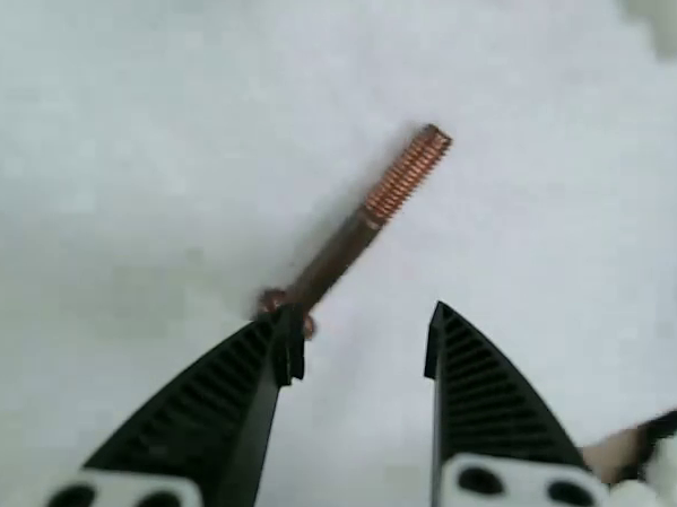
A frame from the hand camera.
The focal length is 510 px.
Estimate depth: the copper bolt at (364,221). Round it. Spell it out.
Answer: six inches
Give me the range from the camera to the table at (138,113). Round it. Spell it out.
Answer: five inches
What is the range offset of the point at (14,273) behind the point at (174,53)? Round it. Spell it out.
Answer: one inch
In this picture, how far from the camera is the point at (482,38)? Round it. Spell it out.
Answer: five inches
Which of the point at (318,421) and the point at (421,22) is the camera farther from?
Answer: the point at (318,421)
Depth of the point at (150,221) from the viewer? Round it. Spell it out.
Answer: six inches
